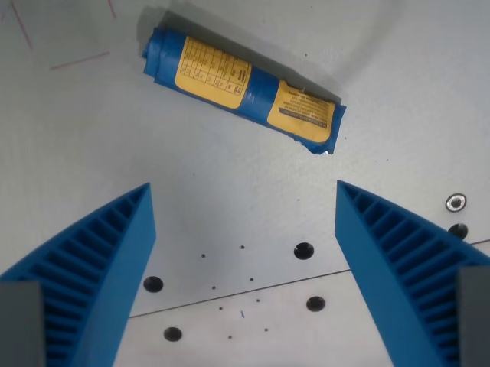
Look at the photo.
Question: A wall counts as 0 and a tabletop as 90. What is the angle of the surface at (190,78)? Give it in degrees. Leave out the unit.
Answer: 73

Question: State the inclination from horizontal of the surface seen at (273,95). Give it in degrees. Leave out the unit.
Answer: 14

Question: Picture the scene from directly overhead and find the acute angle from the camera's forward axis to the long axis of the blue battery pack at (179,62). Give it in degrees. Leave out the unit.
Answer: 62

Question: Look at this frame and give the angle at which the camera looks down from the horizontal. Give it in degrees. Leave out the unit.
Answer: 66

